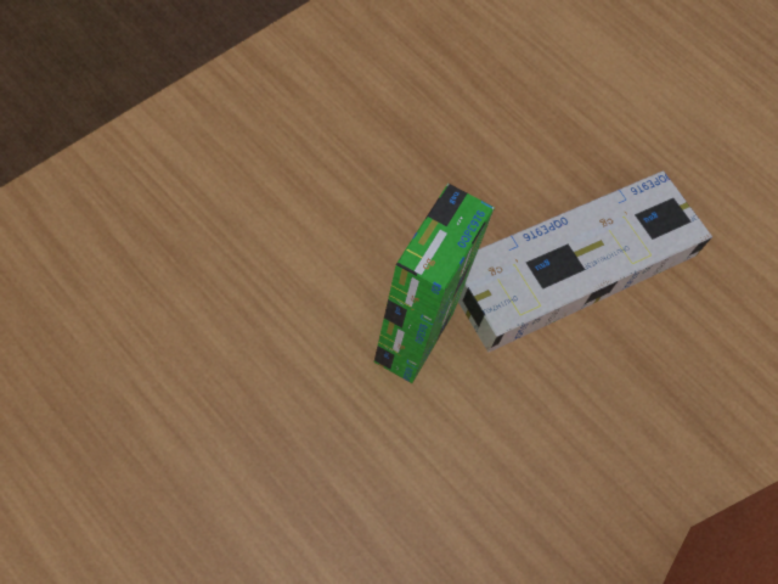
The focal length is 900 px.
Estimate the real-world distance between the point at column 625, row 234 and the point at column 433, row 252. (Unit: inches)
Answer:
About 6.9 in.
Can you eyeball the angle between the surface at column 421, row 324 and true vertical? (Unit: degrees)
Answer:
About 0 deg.
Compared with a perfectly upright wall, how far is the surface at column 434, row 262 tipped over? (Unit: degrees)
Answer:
About 90 deg.
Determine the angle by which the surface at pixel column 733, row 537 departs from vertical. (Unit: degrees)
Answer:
About 0 deg.
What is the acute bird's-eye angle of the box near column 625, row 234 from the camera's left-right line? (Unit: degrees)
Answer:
About 28 deg.
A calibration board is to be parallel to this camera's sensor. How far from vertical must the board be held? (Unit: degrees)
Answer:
About 63 deg.
